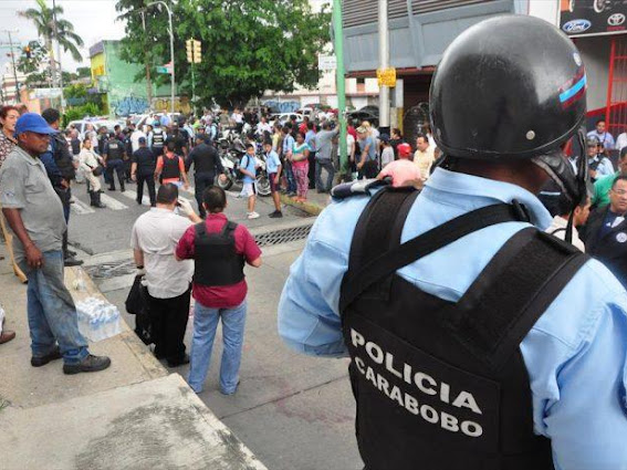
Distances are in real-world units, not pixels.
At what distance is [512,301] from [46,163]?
6.92 meters

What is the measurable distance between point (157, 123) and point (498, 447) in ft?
66.6

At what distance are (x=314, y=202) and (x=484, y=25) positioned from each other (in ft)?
35.2

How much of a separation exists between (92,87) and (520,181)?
59.1 meters

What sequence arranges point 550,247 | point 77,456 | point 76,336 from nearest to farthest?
point 550,247 → point 77,456 → point 76,336

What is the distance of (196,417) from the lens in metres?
3.51

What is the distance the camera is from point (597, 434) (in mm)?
1035

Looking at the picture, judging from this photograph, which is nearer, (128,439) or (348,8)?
(128,439)

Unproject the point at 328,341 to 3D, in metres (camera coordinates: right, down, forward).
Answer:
(0.05, 0.32, 1.64)

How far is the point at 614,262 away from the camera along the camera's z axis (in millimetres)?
4241

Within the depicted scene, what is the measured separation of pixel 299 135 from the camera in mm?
12761

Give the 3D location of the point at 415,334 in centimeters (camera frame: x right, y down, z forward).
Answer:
(22, 21, 118)

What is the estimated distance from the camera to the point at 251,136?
19.3 m

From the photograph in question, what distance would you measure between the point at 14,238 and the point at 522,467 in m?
3.85

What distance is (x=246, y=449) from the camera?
126 inches

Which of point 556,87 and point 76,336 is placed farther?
point 76,336

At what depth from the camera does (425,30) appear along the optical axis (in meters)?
14.4

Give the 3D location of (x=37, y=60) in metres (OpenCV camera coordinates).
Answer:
(-33.89, -21.42, 68.00)

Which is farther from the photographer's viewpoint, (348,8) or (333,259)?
(348,8)

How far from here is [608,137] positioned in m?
10.7

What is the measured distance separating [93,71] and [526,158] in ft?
206

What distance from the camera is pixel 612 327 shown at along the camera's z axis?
101cm

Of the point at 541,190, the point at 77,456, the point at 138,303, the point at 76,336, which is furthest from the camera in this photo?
the point at 138,303
